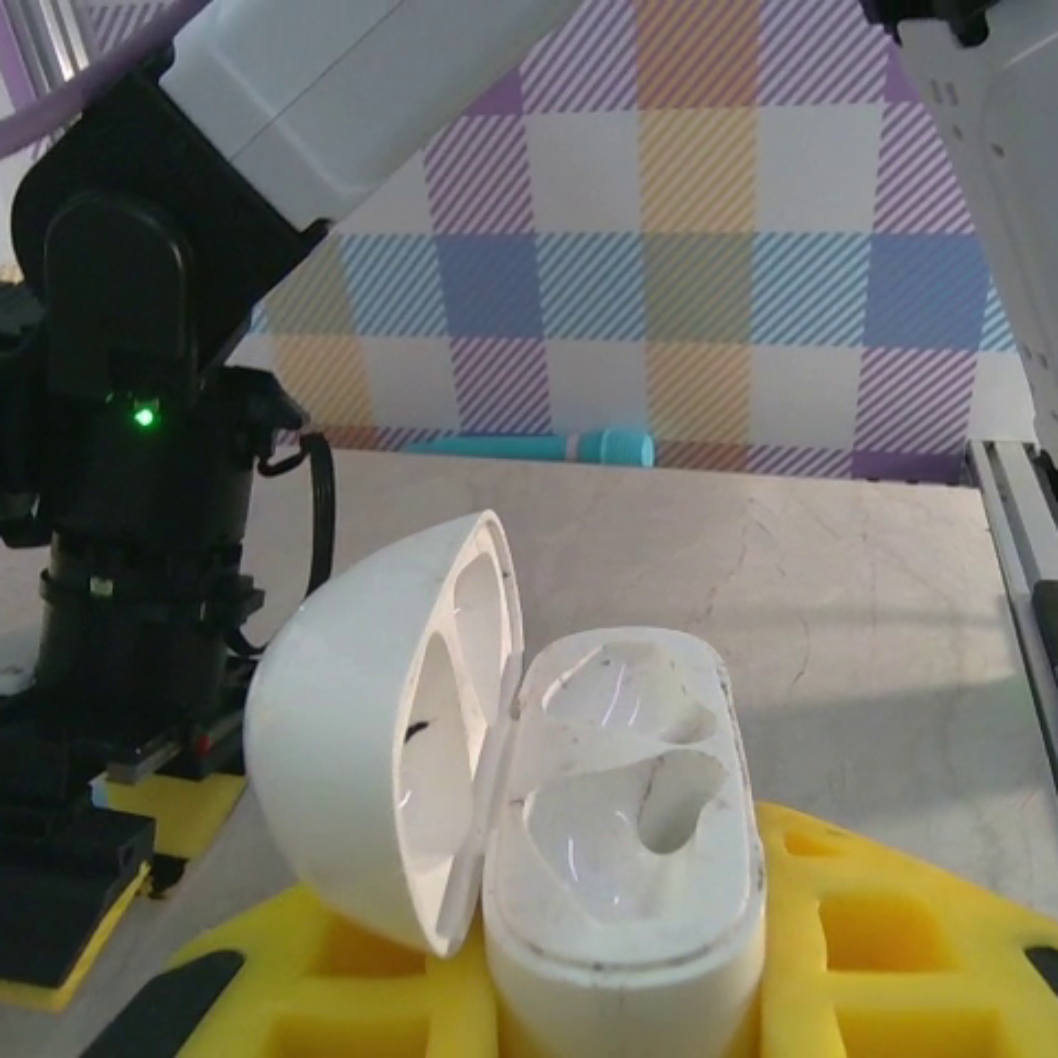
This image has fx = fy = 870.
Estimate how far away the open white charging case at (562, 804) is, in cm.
6.4
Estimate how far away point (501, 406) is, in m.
0.781
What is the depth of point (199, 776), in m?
0.288
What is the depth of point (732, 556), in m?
0.564
